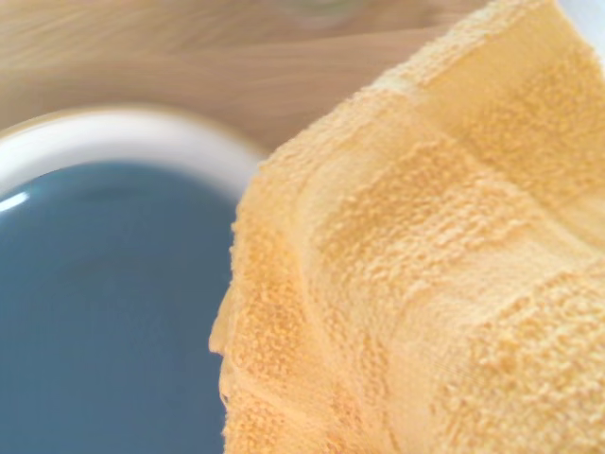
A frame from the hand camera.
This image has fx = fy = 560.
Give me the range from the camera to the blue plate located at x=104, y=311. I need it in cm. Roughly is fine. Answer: 31cm.
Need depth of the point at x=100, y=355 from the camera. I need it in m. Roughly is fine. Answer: 0.30m.
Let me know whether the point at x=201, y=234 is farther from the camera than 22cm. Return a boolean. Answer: True
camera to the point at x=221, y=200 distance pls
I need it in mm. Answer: 321mm.
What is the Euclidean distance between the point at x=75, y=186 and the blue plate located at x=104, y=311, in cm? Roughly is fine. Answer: 7cm.
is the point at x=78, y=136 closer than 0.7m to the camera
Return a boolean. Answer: True
